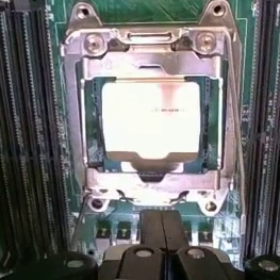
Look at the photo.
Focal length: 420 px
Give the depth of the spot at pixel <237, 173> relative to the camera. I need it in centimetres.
19.9 cm

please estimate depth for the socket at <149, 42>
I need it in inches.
6.7 in

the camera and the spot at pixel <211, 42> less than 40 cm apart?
yep

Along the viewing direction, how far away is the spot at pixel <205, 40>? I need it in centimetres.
16.8 cm

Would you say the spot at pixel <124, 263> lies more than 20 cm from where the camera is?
nope

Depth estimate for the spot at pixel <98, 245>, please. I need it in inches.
8.8 in

